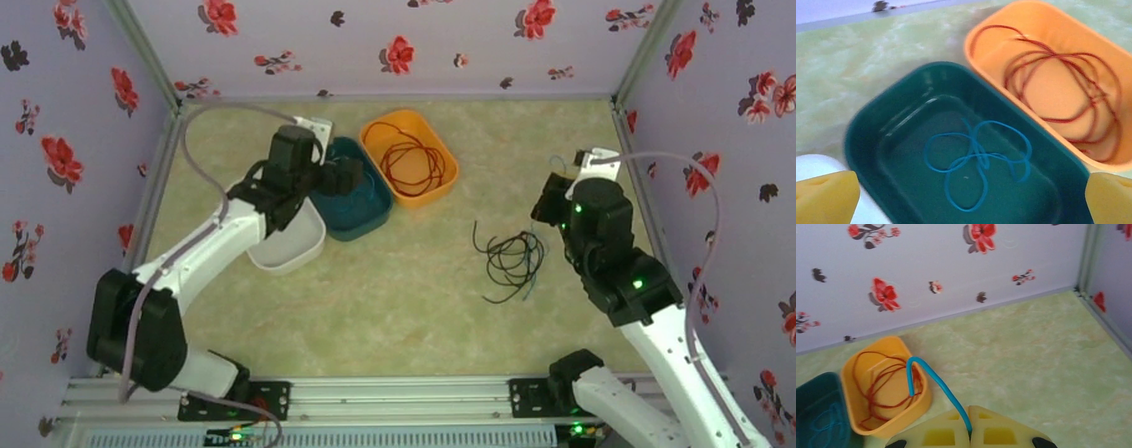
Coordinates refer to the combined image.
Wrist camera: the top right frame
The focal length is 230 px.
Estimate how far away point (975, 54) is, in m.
0.332
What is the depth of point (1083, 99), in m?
0.330
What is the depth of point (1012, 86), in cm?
33.5
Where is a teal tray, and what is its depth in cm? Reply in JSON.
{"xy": [861, 135], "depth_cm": 24.8}
